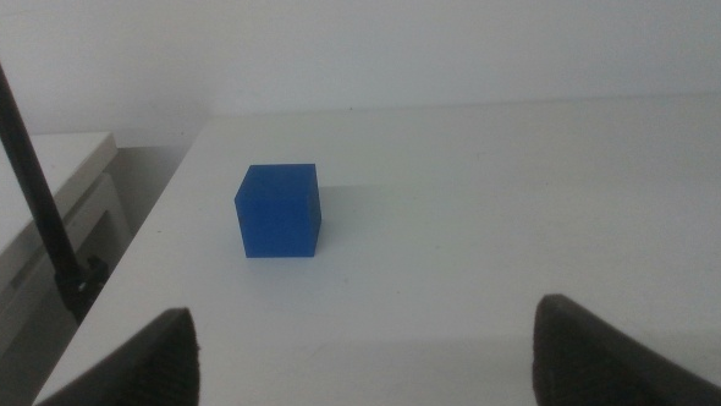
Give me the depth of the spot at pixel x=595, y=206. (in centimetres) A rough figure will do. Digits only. 43
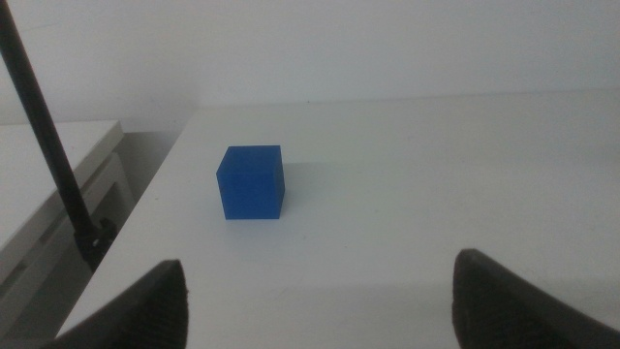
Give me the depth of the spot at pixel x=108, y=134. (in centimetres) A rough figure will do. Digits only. 61
